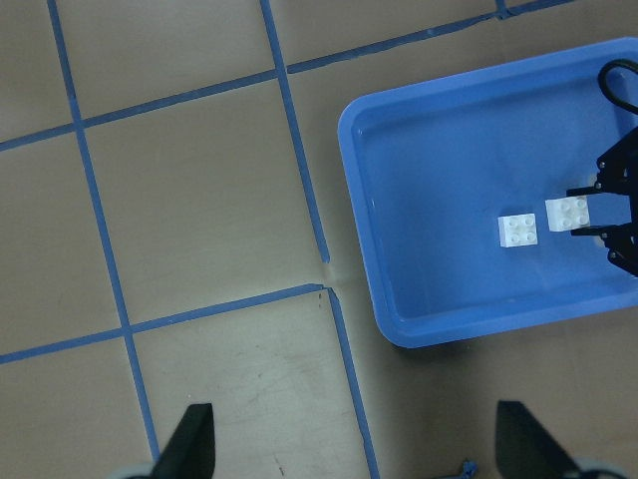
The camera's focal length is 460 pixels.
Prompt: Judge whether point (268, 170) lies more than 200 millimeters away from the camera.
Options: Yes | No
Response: Yes

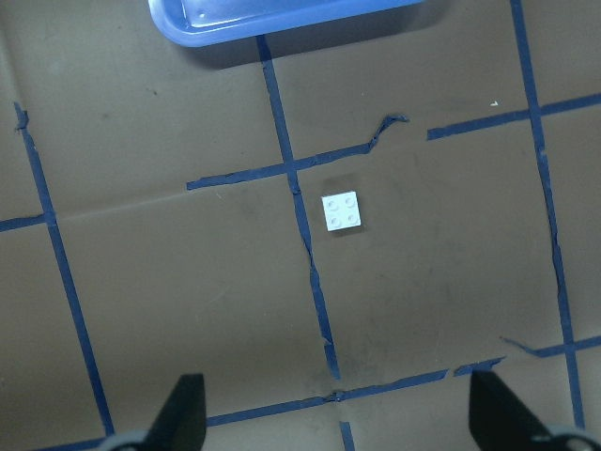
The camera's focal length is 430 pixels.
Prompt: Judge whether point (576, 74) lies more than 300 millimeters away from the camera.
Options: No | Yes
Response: Yes

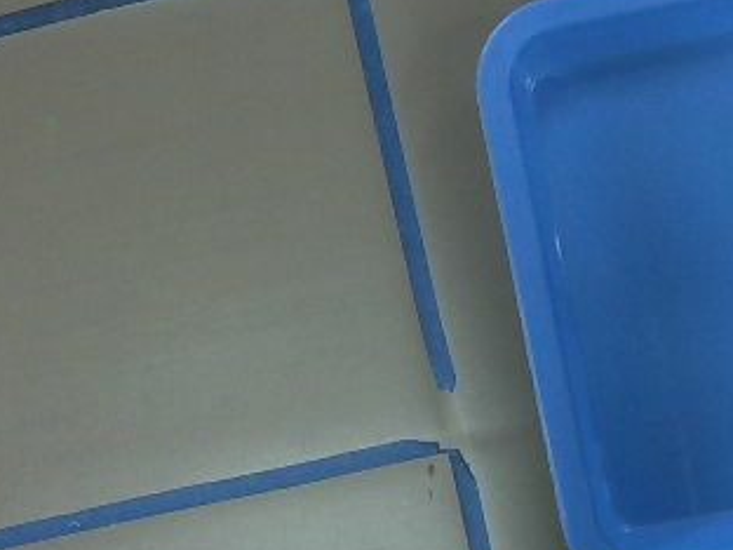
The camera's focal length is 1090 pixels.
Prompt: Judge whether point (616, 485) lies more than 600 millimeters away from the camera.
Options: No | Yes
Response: No

